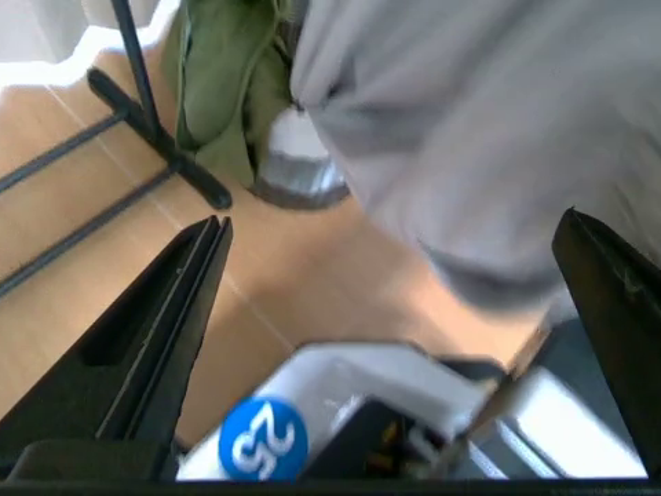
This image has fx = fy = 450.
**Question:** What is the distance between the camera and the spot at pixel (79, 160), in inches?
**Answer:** It's roughly 34.2 inches from the lens.

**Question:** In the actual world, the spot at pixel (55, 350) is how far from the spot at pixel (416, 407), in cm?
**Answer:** ~58.0 centimeters

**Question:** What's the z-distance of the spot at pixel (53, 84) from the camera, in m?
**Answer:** It's about 0.915 meters away.

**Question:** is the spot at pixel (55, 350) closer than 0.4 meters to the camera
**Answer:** no

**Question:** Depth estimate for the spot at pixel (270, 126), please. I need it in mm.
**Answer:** Looks like 512 millimeters.

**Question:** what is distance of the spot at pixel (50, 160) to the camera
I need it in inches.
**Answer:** Approximately 33.5 inches.

